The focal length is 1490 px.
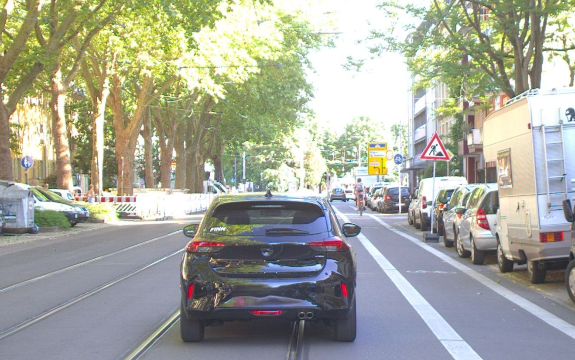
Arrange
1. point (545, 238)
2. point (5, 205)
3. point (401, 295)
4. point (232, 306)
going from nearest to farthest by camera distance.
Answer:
1. point (232, 306)
2. point (401, 295)
3. point (545, 238)
4. point (5, 205)

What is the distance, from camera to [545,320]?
17352 mm

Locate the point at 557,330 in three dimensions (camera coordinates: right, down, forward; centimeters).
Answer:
(293, 163, 1616)

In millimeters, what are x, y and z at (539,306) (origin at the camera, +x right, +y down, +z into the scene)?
(3283, 1636, 19353)

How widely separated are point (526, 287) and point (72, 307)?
746cm

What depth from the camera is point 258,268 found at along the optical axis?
13.6 m

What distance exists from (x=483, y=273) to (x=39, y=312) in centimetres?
1013

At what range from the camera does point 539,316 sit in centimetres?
1799

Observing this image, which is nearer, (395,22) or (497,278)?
(497,278)

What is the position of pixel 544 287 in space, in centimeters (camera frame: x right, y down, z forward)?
(396, 164, 2294)

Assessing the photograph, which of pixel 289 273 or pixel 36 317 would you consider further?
pixel 36 317

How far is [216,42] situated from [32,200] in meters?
25.4

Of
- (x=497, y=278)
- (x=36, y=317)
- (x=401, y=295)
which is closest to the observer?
(x=36, y=317)

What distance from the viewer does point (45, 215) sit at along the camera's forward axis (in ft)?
161

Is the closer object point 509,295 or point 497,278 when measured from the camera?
point 509,295

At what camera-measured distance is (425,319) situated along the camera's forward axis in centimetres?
1723

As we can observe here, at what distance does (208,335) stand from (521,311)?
5934 mm

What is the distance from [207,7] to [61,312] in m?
41.7

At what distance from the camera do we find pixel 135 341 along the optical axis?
14656 mm

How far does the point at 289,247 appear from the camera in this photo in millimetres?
13335

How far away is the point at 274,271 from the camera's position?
1355 centimetres

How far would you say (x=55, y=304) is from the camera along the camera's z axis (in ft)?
64.0

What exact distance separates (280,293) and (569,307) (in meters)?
7.06
